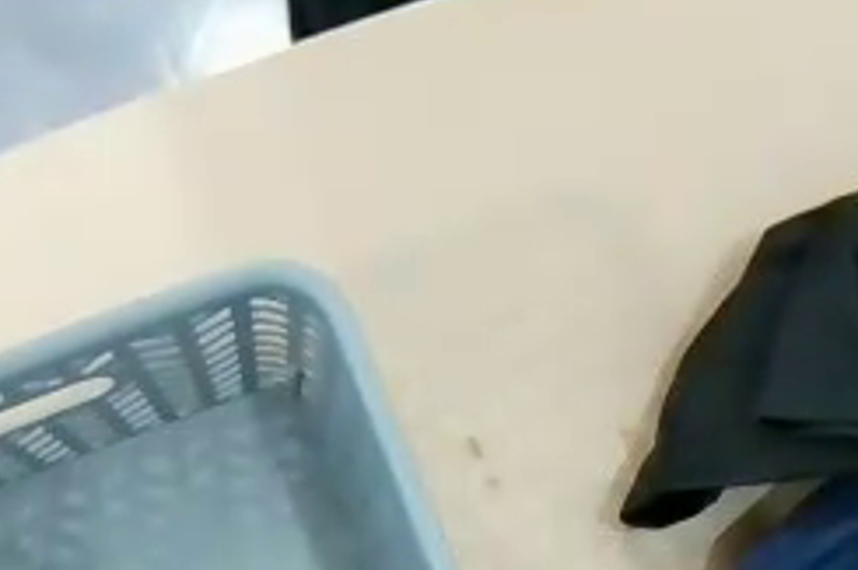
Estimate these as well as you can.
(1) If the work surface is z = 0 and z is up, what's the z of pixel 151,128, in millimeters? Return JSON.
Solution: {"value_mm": 0}
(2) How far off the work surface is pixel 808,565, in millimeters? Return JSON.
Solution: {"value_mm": 52}
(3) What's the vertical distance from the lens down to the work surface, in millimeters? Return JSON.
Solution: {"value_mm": 456}
